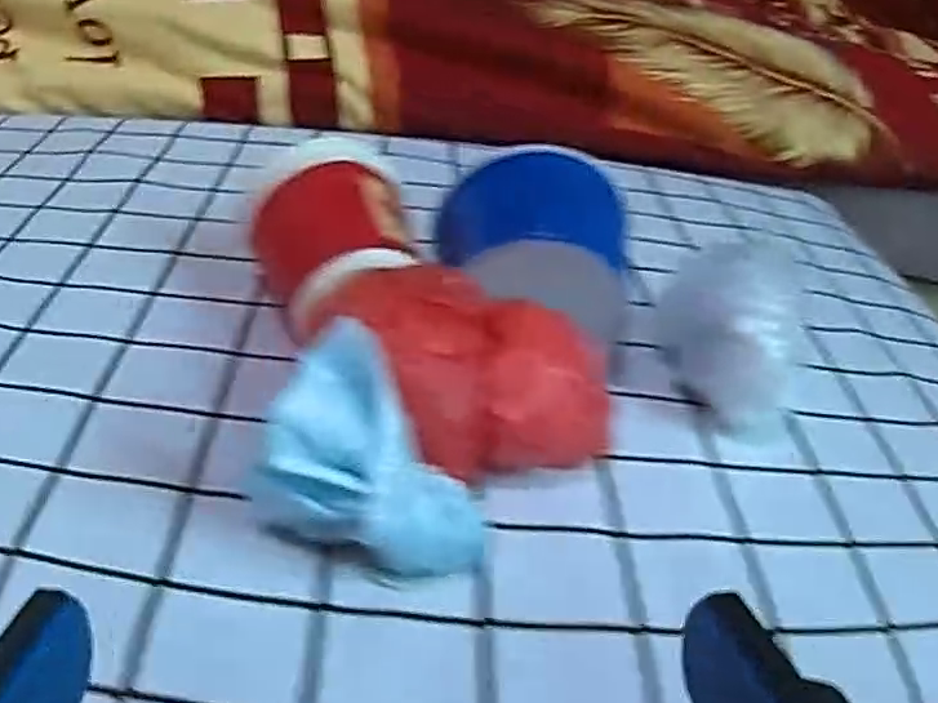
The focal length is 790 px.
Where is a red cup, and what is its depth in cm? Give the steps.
Position in the image: (325, 199)
Opposite edges: (262, 269), (392, 177)
Size in pixels = sqrt((392 - 262)**2 + (269 - 177)**2) = 159 px
Real size ~ 6.4 cm
Distance from the camera = focal length * real size / size in pixels = 790 * 6.4 / 159 = 31.8 cm
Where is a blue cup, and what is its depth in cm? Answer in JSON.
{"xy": [533, 222], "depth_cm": 26.8}
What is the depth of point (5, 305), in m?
0.316
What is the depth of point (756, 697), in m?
0.084
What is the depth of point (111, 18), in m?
0.514
